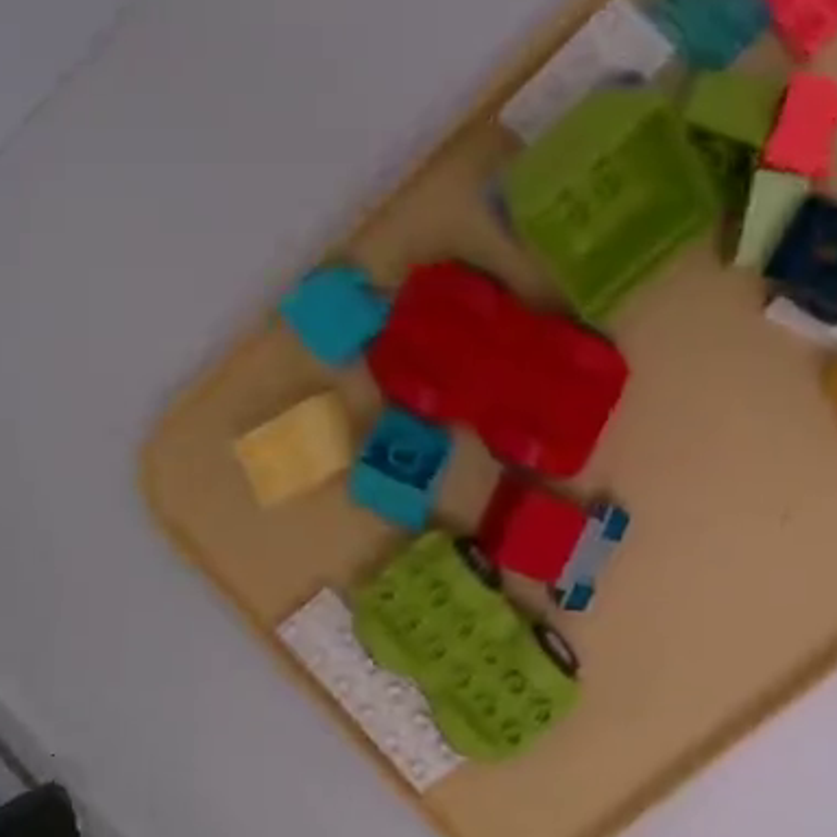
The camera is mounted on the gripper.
To place the yellow block at pixel (293, 450) at the green hollow block at pixel (609, 197), the robot would have to move it horizontally to the right in the image.
Sliding the green hollow block at pixel (609, 197) over to the yellow block at pixel (293, 450) would move it in the image in this vertical direction: down.
